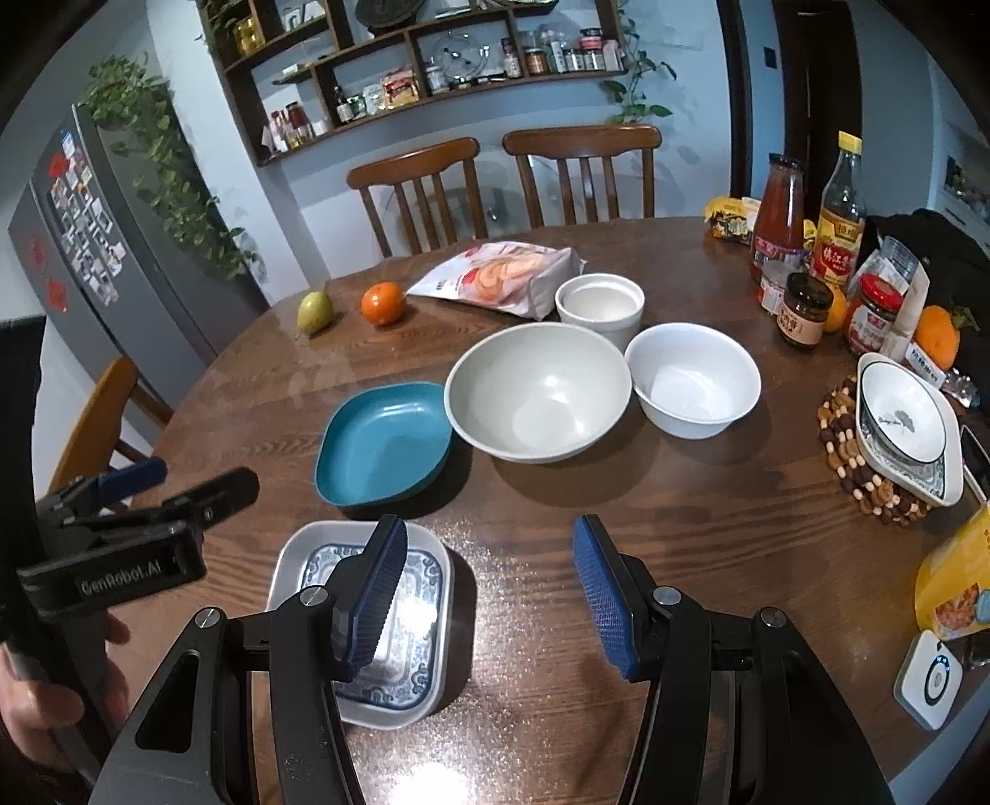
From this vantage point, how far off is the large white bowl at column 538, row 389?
about 337 mm
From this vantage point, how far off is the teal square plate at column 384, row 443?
about 347 mm
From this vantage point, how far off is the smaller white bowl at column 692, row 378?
about 317 mm
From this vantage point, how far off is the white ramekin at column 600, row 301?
about 359 mm
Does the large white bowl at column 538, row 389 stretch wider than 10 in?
no
